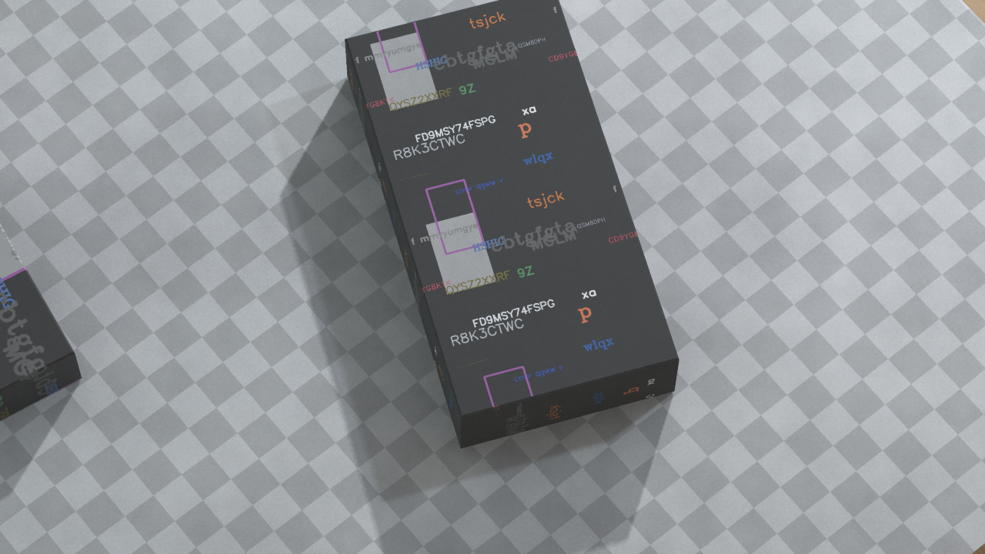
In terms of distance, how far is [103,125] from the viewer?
1.433 m

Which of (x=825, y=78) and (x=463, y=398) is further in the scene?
(x=825, y=78)

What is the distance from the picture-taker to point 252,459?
137.5 cm

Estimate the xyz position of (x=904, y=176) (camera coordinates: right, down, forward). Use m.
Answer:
(0.171, -0.042, 1.426)

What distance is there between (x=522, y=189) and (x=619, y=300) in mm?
62

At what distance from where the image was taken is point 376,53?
1.407 m

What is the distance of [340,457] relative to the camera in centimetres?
137.5

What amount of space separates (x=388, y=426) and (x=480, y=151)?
11.7 centimetres

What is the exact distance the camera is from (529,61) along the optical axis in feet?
4.615

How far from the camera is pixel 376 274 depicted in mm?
1407

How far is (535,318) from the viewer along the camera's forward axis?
1.361 meters

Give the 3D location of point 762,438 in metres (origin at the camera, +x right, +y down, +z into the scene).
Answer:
(0.108, 0.065, 1.380)

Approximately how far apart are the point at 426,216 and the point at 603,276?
0.075m

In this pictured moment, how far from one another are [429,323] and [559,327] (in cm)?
5.2

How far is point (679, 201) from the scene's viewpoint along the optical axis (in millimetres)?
1421
